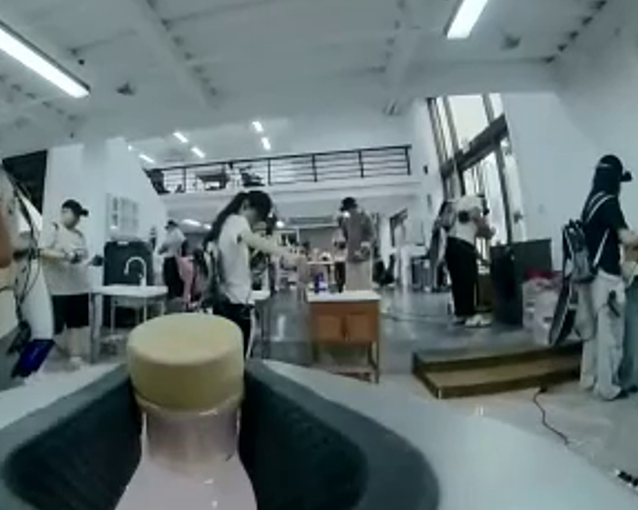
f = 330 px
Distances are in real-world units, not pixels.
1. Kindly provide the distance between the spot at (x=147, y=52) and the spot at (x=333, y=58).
165.3 cm
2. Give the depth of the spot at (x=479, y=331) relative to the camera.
350.0 cm
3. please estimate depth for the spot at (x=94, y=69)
217.1 cm
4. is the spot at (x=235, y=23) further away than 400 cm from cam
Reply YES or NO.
NO
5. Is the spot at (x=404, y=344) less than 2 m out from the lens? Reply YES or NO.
NO
